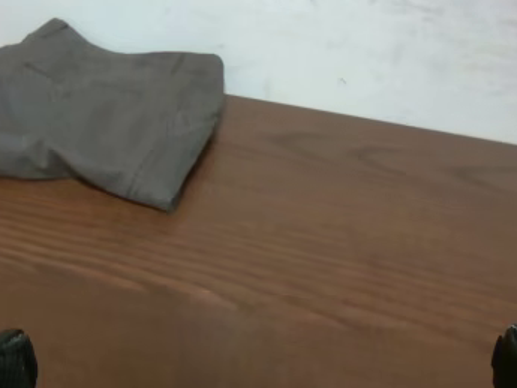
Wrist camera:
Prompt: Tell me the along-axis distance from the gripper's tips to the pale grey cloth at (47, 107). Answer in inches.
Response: about 14.9 in

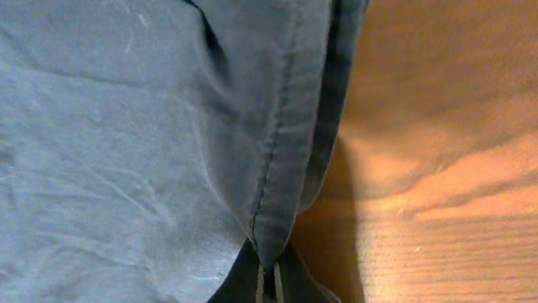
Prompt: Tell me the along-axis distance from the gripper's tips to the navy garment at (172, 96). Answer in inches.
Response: about 4.0 in

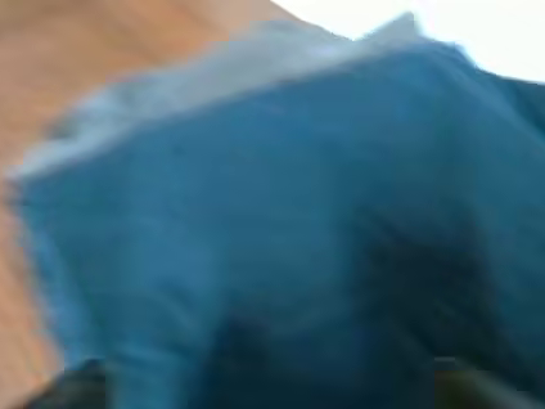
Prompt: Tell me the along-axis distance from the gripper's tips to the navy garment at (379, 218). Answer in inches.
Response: about 4.6 in

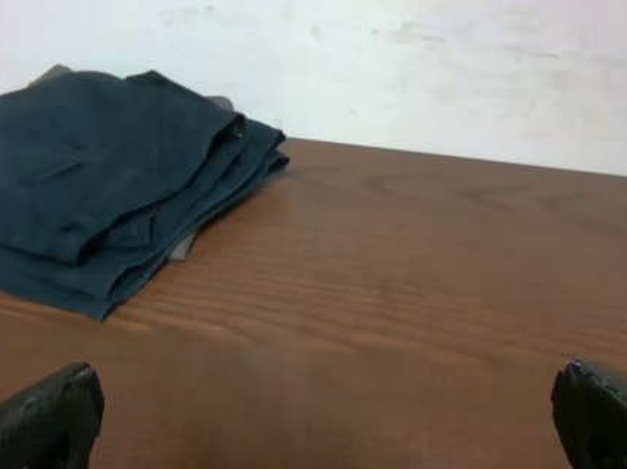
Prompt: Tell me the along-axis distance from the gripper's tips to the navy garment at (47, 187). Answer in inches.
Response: about 10.9 in

